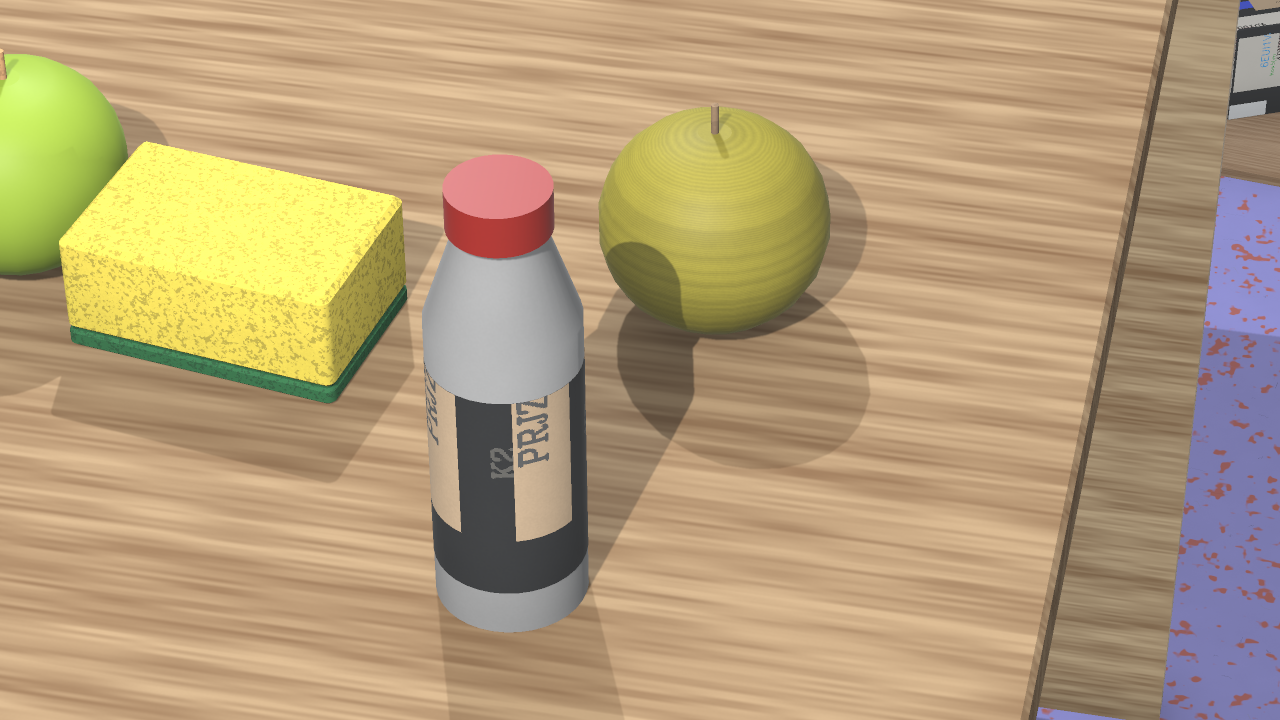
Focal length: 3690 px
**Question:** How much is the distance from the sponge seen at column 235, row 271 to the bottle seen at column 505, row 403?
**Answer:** 154 mm

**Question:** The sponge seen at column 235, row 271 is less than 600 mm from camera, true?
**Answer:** no

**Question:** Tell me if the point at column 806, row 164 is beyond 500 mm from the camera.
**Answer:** yes

